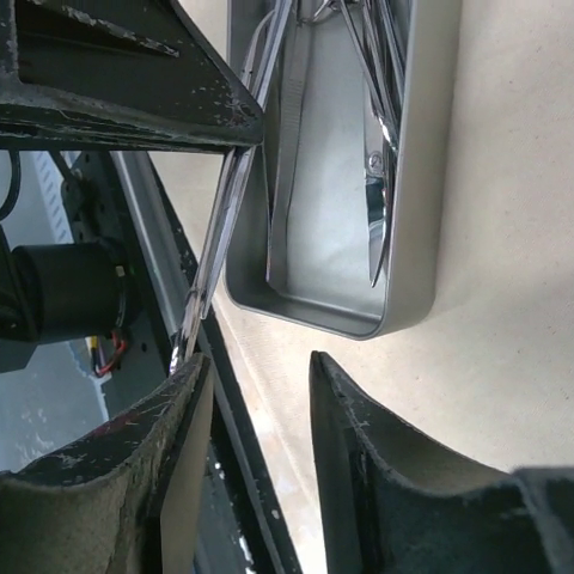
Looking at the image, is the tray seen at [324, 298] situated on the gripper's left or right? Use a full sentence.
For alignment with the tray seen at [324, 298], the direction of travel is right.

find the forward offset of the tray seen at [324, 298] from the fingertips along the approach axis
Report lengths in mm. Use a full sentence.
Depth-wise, along the approach, the tray seen at [324, 298] lies in front of the fingers by 62 mm.

